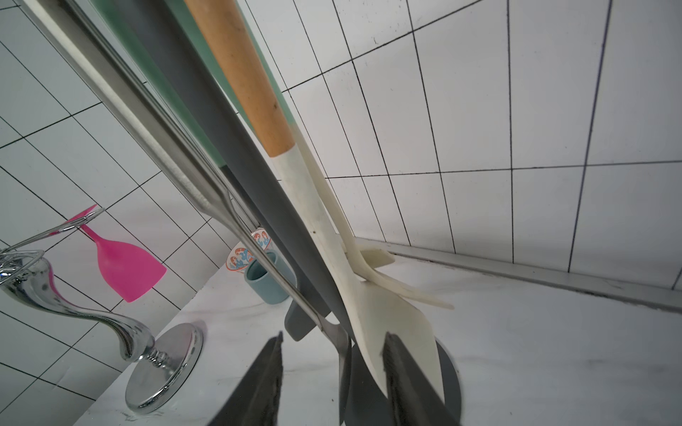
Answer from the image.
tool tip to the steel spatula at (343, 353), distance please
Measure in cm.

16.1

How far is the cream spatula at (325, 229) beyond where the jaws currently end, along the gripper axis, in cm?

5.8

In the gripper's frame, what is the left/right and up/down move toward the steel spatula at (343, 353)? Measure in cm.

1.1 right, 13.3 down

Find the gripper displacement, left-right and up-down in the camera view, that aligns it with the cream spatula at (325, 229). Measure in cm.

0.4 left, 1.8 up

